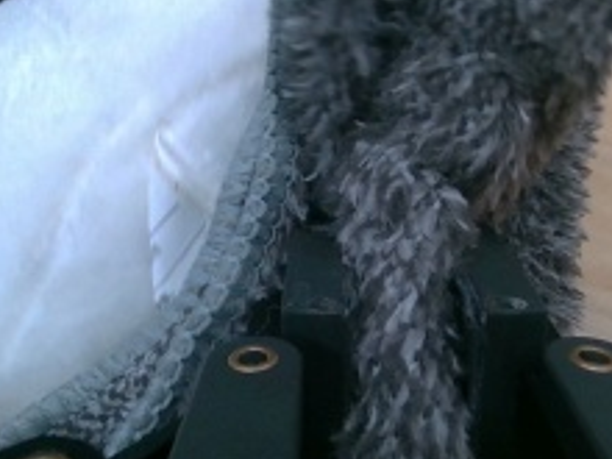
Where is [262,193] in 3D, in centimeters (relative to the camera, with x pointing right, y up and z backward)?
(-0.7, 0.6, -9.4)

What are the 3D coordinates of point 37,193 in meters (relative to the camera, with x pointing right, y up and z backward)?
(-0.056, 0.008, -0.129)

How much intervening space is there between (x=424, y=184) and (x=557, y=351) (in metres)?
0.029

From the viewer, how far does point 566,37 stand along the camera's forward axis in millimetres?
82

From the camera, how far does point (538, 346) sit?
74 mm

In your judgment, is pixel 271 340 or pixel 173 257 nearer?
pixel 271 340

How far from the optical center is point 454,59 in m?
0.088

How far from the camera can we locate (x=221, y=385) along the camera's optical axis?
6.7cm

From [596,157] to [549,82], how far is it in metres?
0.149

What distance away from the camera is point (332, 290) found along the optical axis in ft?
0.260

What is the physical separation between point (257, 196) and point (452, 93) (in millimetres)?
33

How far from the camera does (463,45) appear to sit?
87mm

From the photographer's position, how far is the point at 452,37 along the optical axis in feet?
0.290

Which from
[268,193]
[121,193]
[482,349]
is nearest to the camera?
[482,349]

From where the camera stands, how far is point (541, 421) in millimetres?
70

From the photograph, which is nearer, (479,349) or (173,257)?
(479,349)

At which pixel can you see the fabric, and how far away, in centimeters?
[418,271], 8.1 centimeters

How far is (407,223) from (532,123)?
25 mm
